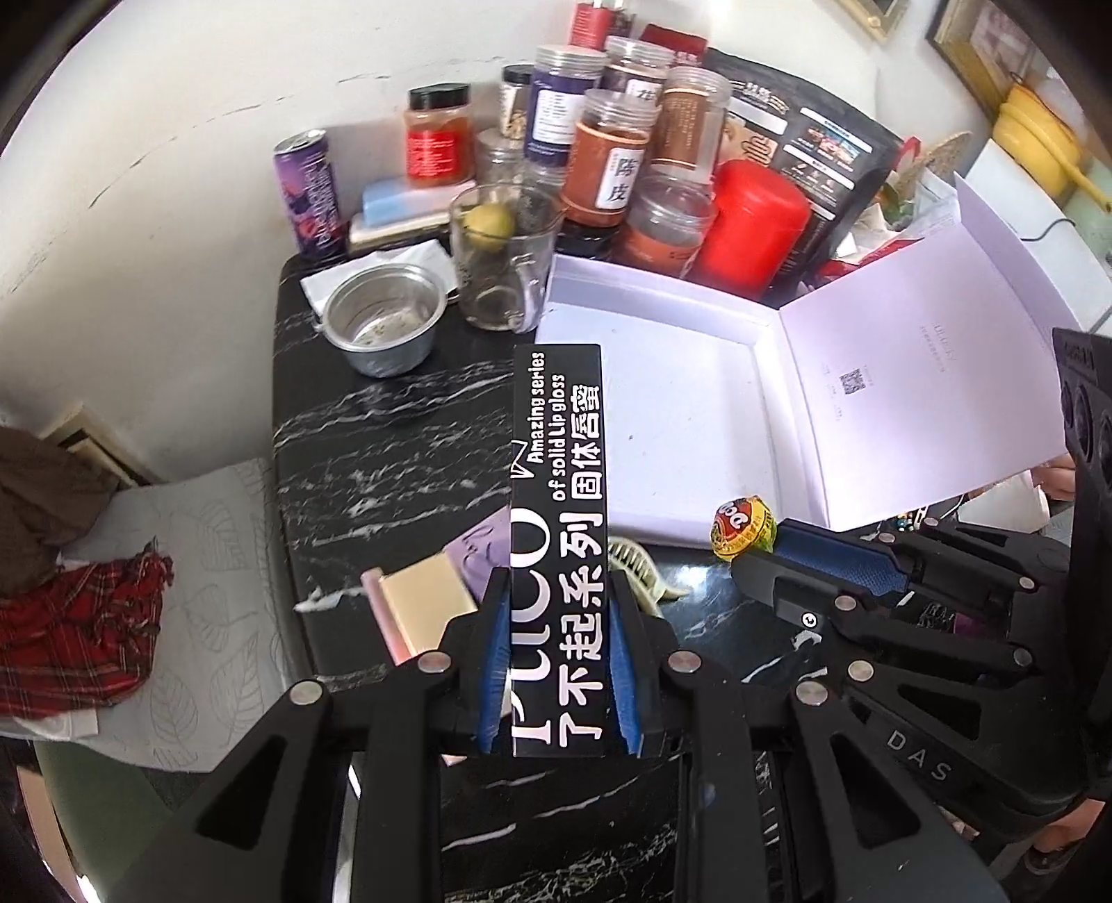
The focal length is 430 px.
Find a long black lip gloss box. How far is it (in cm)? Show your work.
Position in the image: (557, 501)
Edge pixels: (509, 551), (607, 551)
Size in the image = 607 − 509 = 98 px
Actual size ≈ 2.5 cm
Depth = focal length × actual size ÷ size in the image = 430 × 2.5 ÷ 98 = 11.0 cm
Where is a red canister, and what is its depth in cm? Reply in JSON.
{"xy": [751, 223], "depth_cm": 31.9}
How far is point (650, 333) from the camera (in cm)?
38.1
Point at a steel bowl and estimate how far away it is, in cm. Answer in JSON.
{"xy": [383, 327], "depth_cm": 34.3}
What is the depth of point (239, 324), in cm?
43.1
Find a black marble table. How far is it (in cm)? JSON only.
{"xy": [390, 431], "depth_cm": 30.6}
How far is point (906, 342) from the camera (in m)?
0.23
